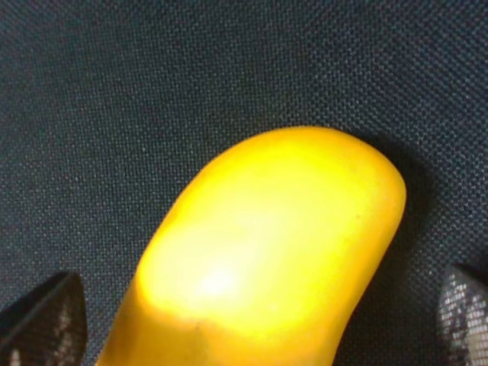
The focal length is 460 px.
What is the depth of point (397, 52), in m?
0.150
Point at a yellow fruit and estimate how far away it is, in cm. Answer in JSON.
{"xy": [266, 252], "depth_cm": 10.8}
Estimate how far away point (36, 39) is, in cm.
17.0
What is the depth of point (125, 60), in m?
0.165
